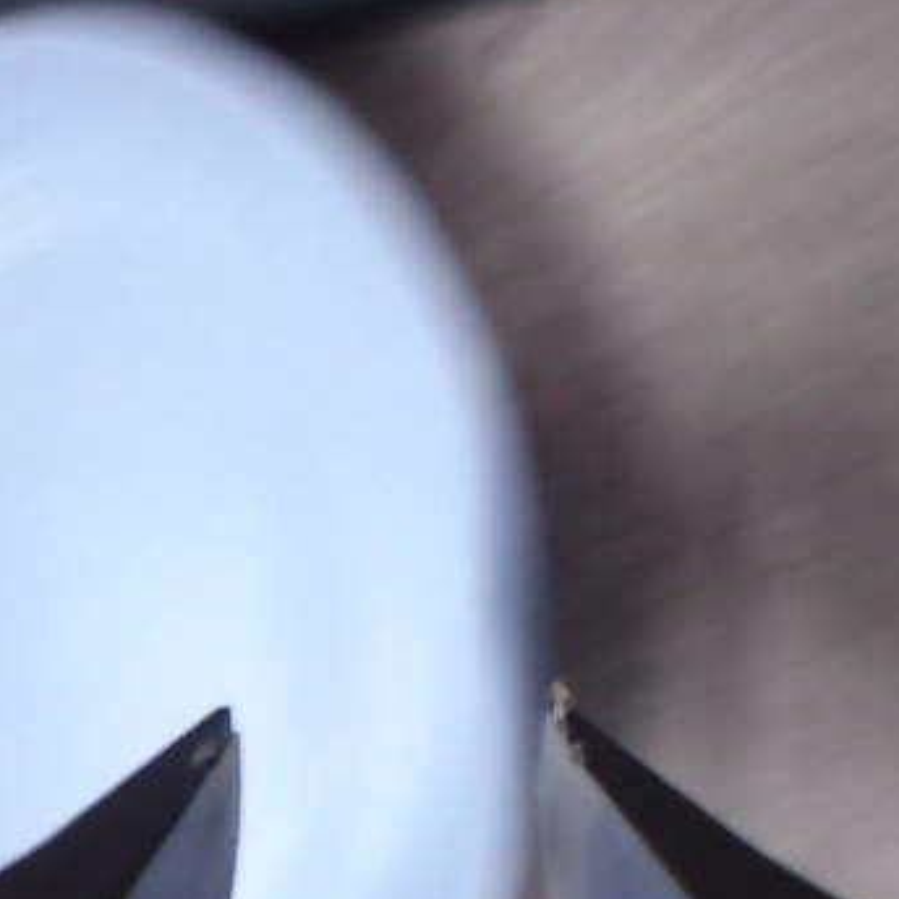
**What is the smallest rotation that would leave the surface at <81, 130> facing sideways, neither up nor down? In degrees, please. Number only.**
52

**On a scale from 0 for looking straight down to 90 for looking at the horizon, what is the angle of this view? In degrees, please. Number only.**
26

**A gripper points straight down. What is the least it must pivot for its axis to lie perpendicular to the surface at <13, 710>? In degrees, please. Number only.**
1

